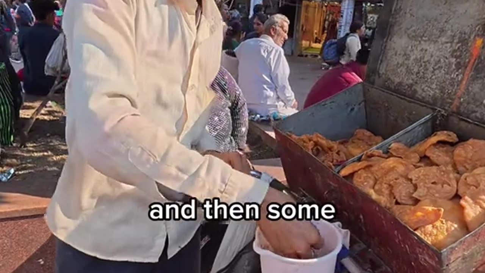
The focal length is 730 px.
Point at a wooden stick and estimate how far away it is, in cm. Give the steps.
Location: (43, 104)
Edges: (20, 146), (67, 58)
Apparent size = √((67 − 20)² + (146 − 58)²) = 100 px
True size ≈ 53.3 cm
Depth = focal length × true size ÷ apparent size = 730 × 53.3 ÷ 100 = 389.1 cm
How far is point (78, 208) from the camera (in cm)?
145.5
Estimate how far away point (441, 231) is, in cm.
152.9
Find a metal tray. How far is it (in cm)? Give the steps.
Location: (355, 115)
Edges: (275, 125), (432, 109)
Apparent size = √((432 − 275)² + (125 − 109)²) = 158 px
True size ≈ 45.2 cm
Depth = focal length × true size ÷ apparent size = 730 × 45.2 ÷ 158 = 208.8 cm
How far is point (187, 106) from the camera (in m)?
1.477
